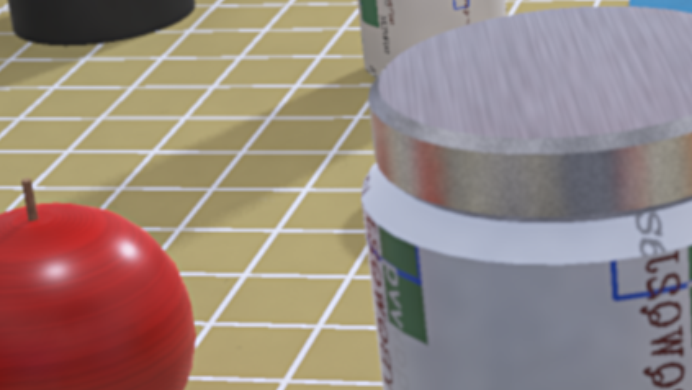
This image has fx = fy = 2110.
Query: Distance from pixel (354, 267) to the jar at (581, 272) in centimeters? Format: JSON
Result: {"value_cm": 27.7}
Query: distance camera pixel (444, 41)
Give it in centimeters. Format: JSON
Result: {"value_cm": 38.9}
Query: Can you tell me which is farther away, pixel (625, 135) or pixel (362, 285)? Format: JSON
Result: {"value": "pixel (362, 285)"}
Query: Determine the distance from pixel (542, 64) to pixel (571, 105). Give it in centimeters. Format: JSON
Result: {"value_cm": 2.2}
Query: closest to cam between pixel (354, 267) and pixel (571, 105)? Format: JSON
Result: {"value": "pixel (571, 105)"}
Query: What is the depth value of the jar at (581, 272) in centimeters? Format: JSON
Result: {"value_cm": 34.2}
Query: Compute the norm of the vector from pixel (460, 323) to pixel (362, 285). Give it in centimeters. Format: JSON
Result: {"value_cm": 25.0}
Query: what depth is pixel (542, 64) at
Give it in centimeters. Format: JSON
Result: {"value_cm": 37.2}
